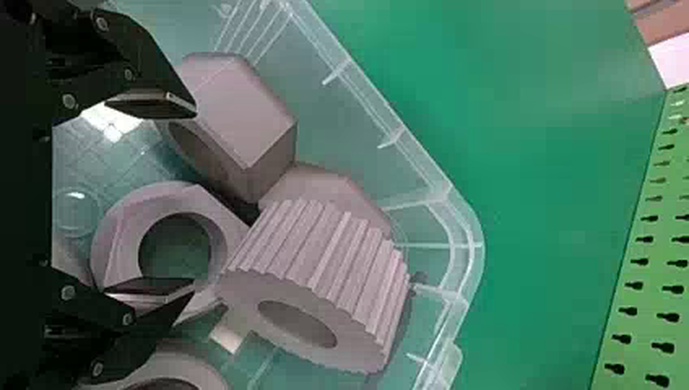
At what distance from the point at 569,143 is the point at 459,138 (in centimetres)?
26.7

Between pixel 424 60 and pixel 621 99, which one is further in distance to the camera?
pixel 621 99

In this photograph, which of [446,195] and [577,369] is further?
[577,369]

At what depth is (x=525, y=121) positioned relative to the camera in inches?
20.59

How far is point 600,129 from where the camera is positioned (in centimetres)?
64.4

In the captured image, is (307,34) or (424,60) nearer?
(307,34)

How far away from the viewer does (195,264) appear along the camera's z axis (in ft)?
0.87

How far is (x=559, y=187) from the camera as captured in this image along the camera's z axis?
0.55m

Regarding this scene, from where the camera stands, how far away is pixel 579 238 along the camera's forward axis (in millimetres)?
561

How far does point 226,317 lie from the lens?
0.27m

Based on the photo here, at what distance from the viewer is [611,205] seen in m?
0.63

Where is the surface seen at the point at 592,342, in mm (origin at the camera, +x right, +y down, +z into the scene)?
(388, 227, 546)

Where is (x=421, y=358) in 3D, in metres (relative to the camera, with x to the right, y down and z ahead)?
(0.042, 0.089, 0.194)

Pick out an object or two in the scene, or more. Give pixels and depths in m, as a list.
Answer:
- gray nut (121,233): 0.198 m

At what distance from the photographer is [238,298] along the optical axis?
20.2cm

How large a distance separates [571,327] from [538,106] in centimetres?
34.1

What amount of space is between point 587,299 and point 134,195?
637mm

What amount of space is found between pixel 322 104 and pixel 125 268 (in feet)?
0.48
